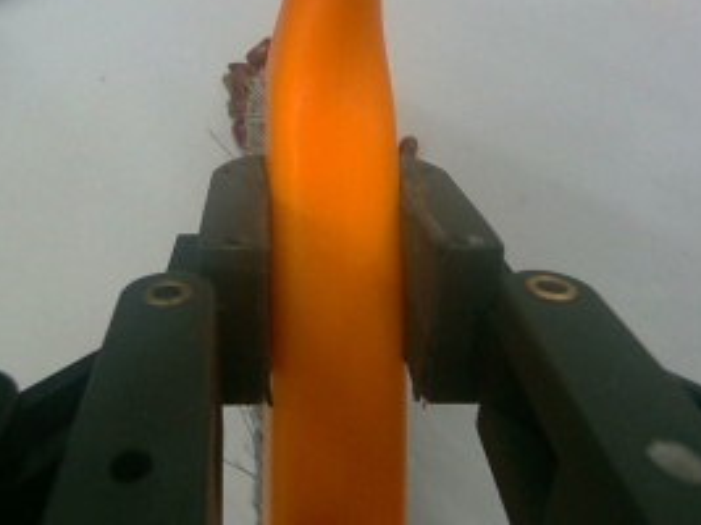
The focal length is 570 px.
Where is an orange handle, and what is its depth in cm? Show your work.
Position in the image: (334, 418)
Edge pixels: (271, 210), (397, 210)
Span in the image = 397 - 271 = 126 px
Physical span ≈ 1.8 cm
Distance = focal length · physical span / span in the image = 570 · 1.8 / 126 = 8.1 cm
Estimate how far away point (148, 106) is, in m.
0.259
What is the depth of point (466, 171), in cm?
20.5
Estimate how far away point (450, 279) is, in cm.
7.4
